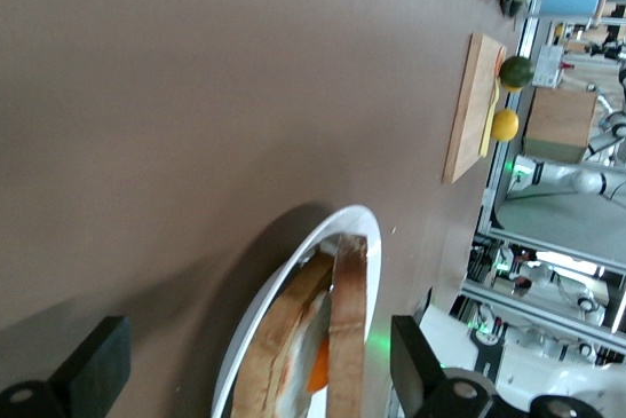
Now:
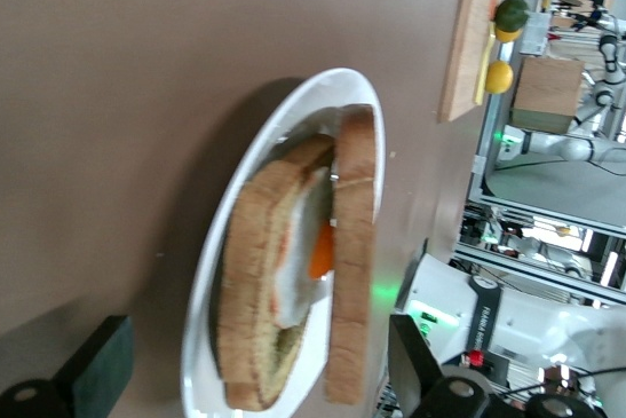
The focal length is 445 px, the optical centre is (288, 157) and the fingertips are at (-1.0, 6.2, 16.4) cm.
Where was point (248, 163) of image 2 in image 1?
[257, 320]
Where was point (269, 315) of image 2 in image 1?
out of view
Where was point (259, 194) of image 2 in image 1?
[263, 348]
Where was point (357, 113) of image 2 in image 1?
[351, 259]
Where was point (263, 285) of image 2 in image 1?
[266, 414]
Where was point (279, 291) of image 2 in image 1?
[280, 413]
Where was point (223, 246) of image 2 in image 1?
[233, 386]
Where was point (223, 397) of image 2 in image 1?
out of view
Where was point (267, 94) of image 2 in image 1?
[275, 229]
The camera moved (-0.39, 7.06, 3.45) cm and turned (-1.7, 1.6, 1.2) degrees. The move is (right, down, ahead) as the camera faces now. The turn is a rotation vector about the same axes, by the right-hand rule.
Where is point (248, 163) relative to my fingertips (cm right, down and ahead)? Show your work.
Same point in image 1: (257, 320)
Lens distortion: small
Corrected for the turn = (257, 320) rotated by (1.7, -1.6, -1.2) degrees = (248, 306)
Shift in y = 306 - 163 = 143 px
Pixels from centre = 306 - 157 = 149 px
Depth = (focal length * move down - pixels from centre * move ahead) / shift = (445 * 7.06 - 149 * 3.45) / 143 = (3141.7 - 514.05) / 143 = 2627.65 / 143 = 18.4 cm
Right of the camera = (x - centre x) * depth / focal length = (248 - 288) * 18.4 / 445 = -1.7 cm
Down from the camera = (y - centre y) * depth / focal length = (163 - 157) * 18.4 / 445 = 0.2 cm
From the fingertips = (right, down, depth) - fingertips = (-1.7, 0.2, 18.4) - (-1.0, 6.2, 16.4) = (-0.7, -6.0, 2.0) cm
If I closed now, would that point be between the fingertips? no
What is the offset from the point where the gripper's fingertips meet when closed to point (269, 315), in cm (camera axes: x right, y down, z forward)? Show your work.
Same point in image 1: out of view, so can't triangulate
Depth by eye ~ 21.1 cm
Right of the camera = (x - centre x) * depth / focal length = (269 - 288) * 21.1 / 445 = -0.9 cm
Down from the camera = (y - centre y) * depth / focal length = (315 - 157) * 21.1 / 445 = 7.5 cm
From the fingertips = (right, down, depth) - fingertips = (-0.9, 7.5, 21.1) - (-1.0, 6.2, 16.4) = (0.1, 1.3, 4.7) cm
If I closed now, would that point be between the fingertips? no
